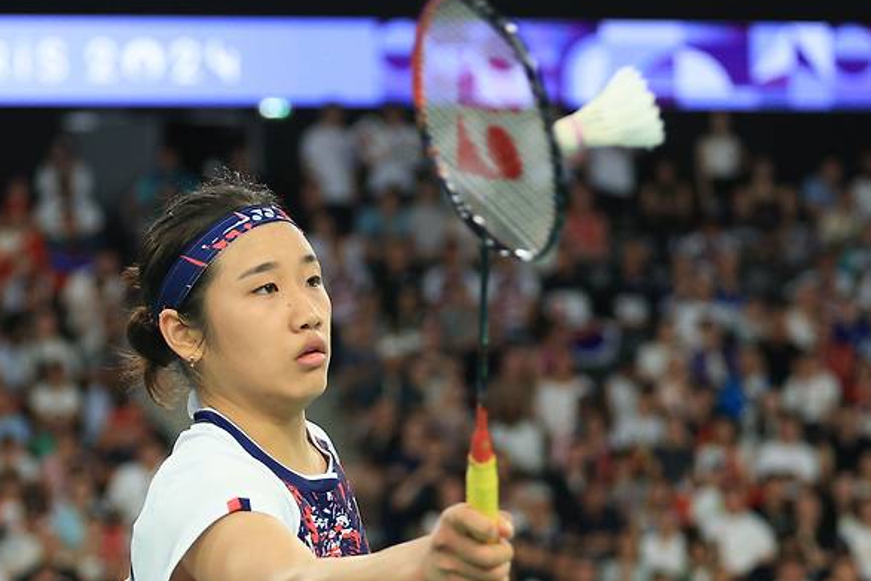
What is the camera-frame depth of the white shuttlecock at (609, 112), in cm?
288.9
